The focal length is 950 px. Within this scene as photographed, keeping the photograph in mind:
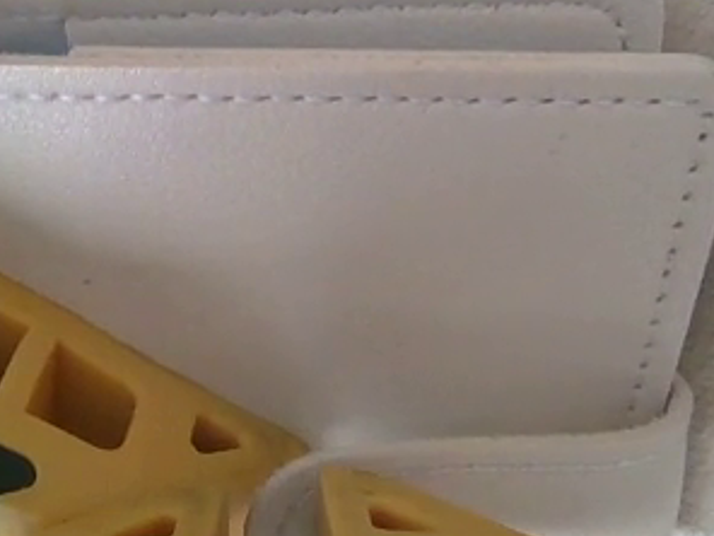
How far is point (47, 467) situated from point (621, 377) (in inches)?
2.16

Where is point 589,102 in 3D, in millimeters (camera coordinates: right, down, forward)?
(20, -14, 81)

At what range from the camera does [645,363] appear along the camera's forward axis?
0.312 ft

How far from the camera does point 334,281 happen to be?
0.297 feet

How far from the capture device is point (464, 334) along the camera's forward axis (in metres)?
0.093

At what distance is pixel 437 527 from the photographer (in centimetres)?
8.2

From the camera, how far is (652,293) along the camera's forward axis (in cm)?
9.1

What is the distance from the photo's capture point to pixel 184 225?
0.089m

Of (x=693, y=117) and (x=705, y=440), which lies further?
(x=705, y=440)

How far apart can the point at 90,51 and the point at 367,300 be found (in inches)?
1.43

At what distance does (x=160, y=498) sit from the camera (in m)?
0.086

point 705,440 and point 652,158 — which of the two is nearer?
point 652,158

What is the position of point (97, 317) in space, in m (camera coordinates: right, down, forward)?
(-0.027, 0.005, 0.097)

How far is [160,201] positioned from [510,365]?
3.7 centimetres

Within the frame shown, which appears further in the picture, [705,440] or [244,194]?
[705,440]

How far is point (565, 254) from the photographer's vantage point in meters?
0.088

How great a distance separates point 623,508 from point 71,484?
0.054 metres

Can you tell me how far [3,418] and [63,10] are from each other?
0.131 feet

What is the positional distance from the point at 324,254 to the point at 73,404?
0.101ft

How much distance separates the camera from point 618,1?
0.296 feet

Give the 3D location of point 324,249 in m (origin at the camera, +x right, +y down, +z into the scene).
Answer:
(-0.003, -0.002, 0.089)
